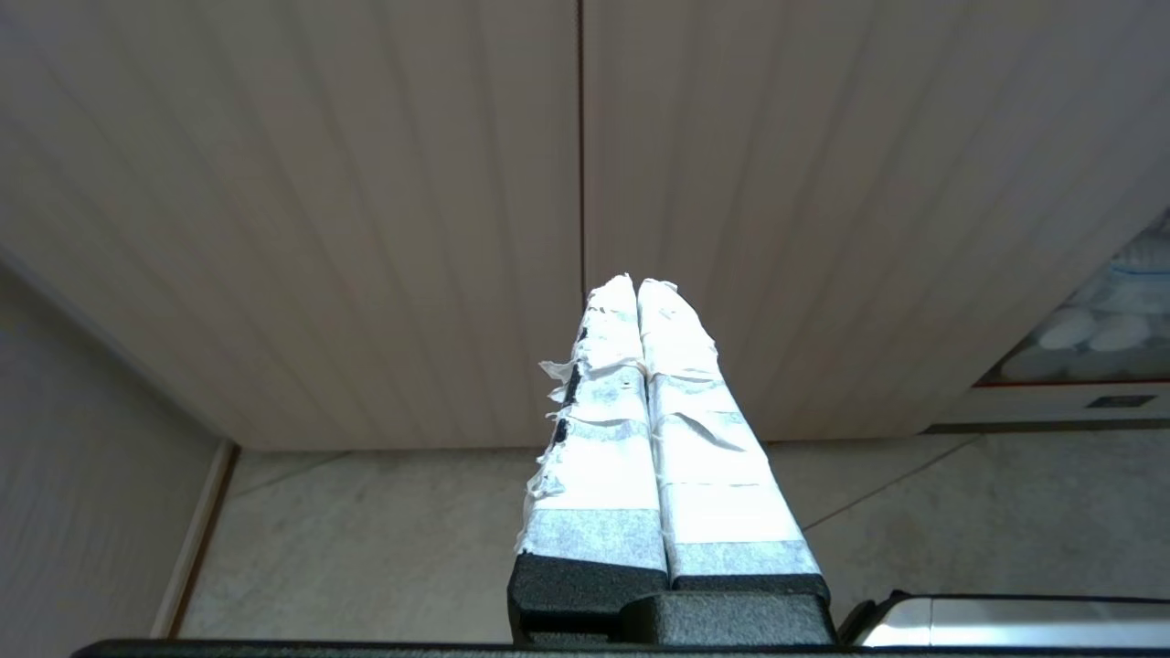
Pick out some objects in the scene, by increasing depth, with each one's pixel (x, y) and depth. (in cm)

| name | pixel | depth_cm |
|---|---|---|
| wooden cabinet | [342, 224] | 41.2 |
| glass-front cabinet | [1115, 327] | 67.4 |

